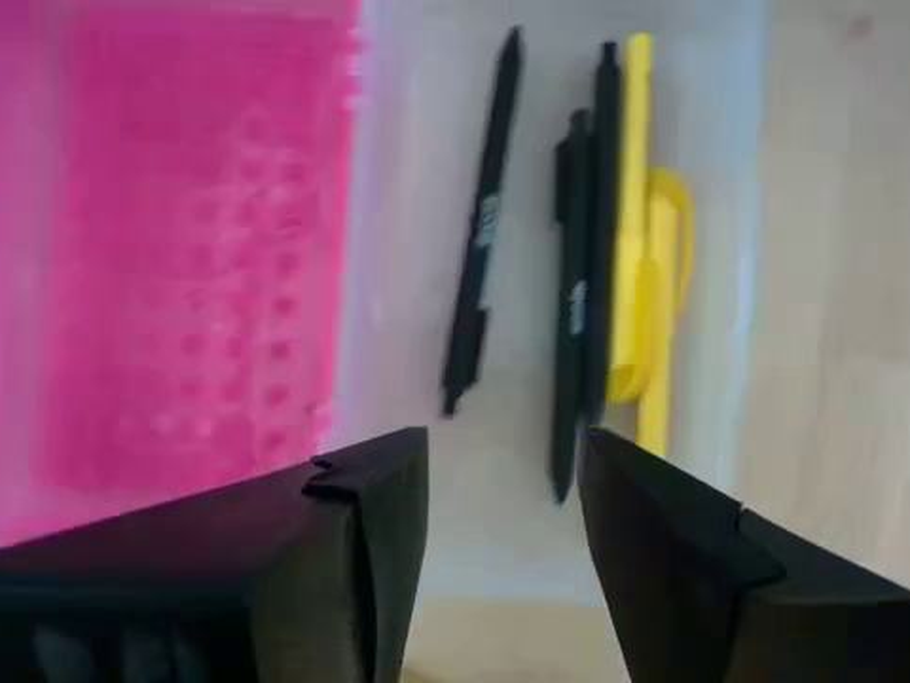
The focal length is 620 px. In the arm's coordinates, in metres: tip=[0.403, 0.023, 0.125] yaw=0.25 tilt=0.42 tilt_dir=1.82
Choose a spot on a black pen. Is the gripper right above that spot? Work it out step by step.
Black pen: pixel (467, 338)
Going straight down, the gripper lands at: (456, 420)
Gap right in the image: about 0.004 m
Gap up in the image: about 0.032 m
Image right, in the arm's axes = (cos(yaw), sin(yaw)) = (cos(0.25), sin(0.25)) = (0.969, 0.247)
Image up, in the arm's axes = (-sin(yaw), cos(yaw)) = (-0.247, 0.969)
Move = gap right * image right + gap up * image up = 0.004 * (0.969, 0.247) + 0.032 * (-0.247, 0.969) = (-0.004, 0.032) m
Goal = tip + move = (0.403, 0.023) + (-0.004, 0.032) = (0.399, 0.055) m
Length of the move = sqrt((-0.004)^2 + 0.032^2) = 0.032 m
Lined up (within 0.02 m)? 0.032 >= 0.02, so no
